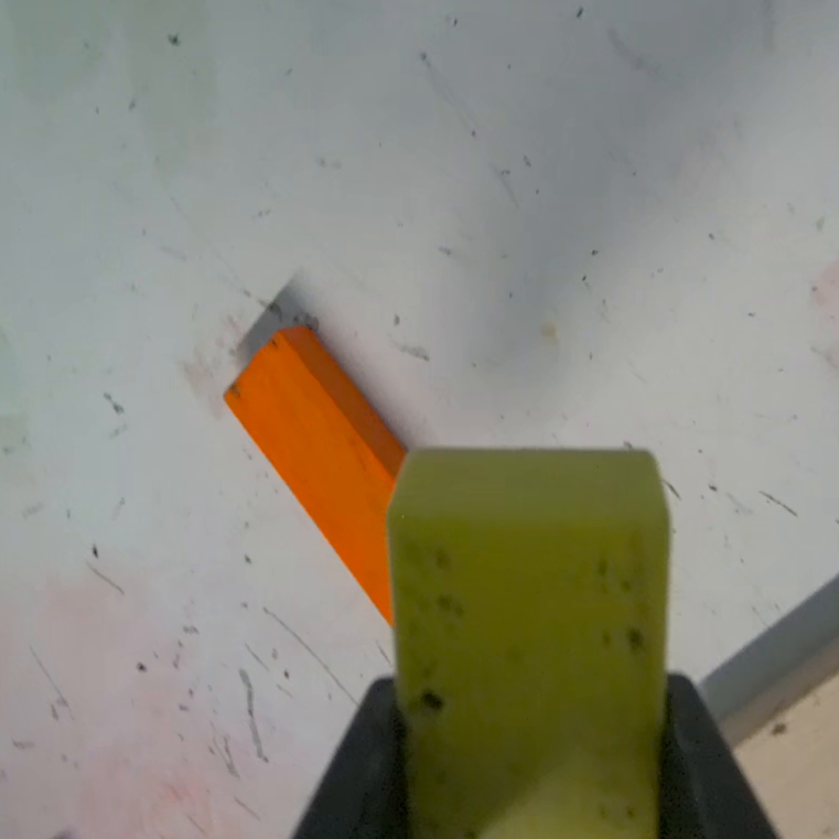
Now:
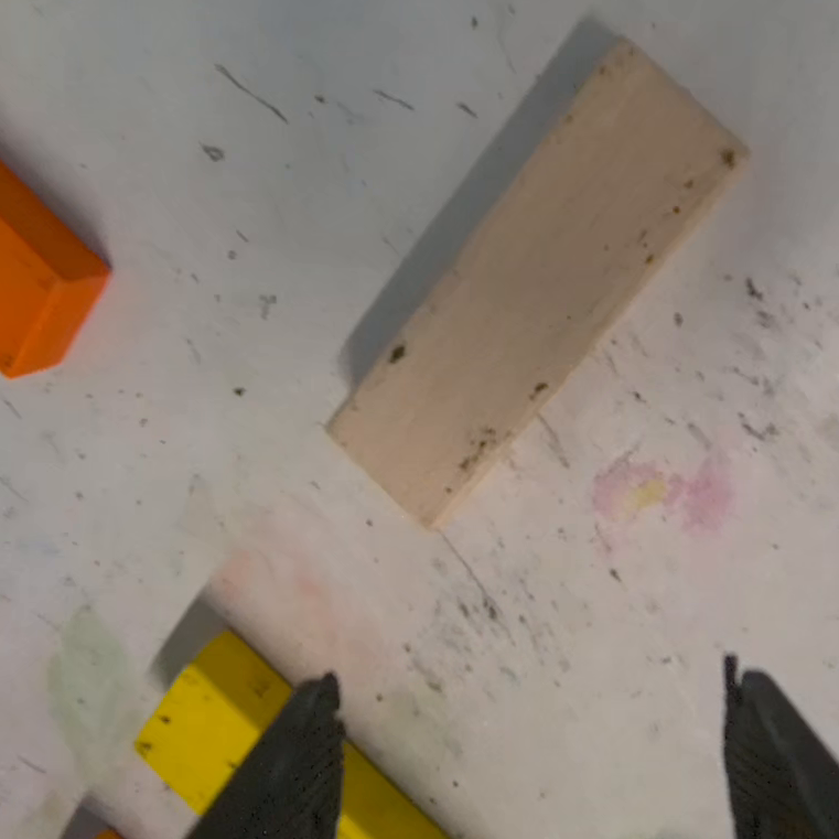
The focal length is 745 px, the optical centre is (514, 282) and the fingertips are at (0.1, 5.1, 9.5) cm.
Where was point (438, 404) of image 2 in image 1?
[812, 778]
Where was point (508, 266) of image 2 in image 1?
out of view
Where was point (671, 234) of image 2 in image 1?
out of view
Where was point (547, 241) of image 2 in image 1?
out of view
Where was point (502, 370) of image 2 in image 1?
out of view
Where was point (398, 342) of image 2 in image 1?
[780, 721]
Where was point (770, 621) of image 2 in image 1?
out of view
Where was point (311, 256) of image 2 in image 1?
[684, 607]
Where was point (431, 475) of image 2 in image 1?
[795, 832]
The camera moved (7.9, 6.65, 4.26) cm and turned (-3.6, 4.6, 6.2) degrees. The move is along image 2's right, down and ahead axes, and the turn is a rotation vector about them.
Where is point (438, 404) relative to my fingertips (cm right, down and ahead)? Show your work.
Match in image 1: (812, 778)
Lens distortion: small
With the camera's turn undone = (812, 778) rotated by (3.6, -4.6, -6.2) degrees = (781, 671)
Parallax in x = 781 - 438 = 343 px
Pixels from centre = 781 - 514 = 267 px
Depth = (focal length * move right - pixels from centre * move ahead) / parallax = (745 * 7.9 - 267 * 4.26) / 343 = (5885.5 - 1137.42) / 343 = 4748.08 / 343 = 13.8 cm
Right of the camera ≈ -1.4 cm
Down from the camera ≈ 2.1 cm
Offset = (right, down, depth) - fingertips = (-1.4, 2.1, 13.8) - (0.1, 5.1, 9.5) = (-1.5, -3.0, 4.3) cm
Would the fingertips close on that exact spot? no
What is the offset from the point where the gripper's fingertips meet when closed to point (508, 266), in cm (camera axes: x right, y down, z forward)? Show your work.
Match in image 1: out of view, so can't triangulate
Depth ≈ 13.4 cm
Right of the camera = (x - centre x) * depth / focal length = (508 - 514) * 13.4 / 745 = -0.1 cm
Down from the camera = (y - centre y) * depth / focal length = (266 - 282) * 13.4 / 745 = -0.3 cm
Offset = (right, down, depth) - fingertips = (-0.1, -0.3, 13.4) - (0.1, 5.1, 9.5) = (-0.2, -5.4, 3.9) cm
Would the fingertips close on that exact spot? no
